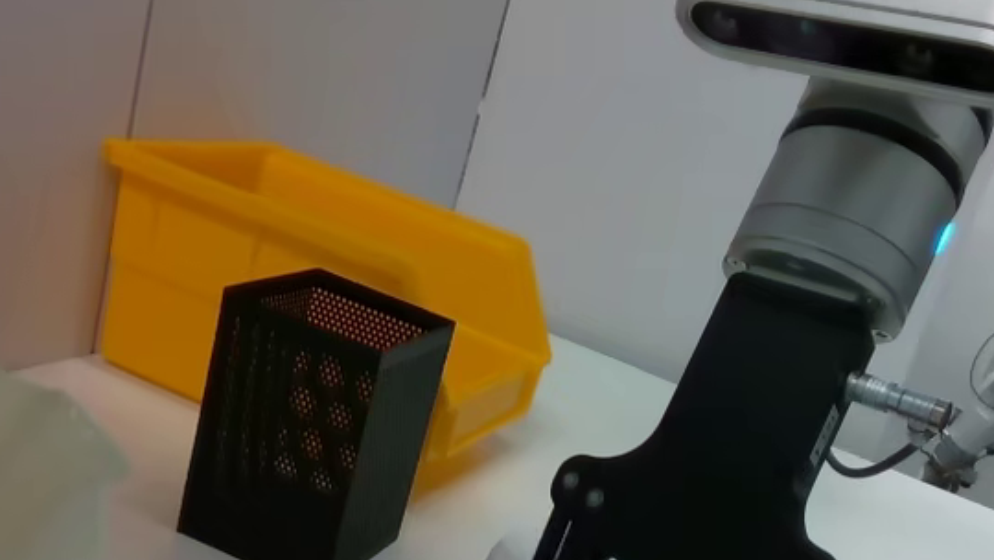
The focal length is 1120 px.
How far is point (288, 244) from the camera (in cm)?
55.4
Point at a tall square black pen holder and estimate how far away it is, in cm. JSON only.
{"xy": [313, 428], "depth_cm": 44.9}
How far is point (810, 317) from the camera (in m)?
0.302
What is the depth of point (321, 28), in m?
0.709
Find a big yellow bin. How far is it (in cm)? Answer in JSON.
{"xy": [179, 253], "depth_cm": 58.4}
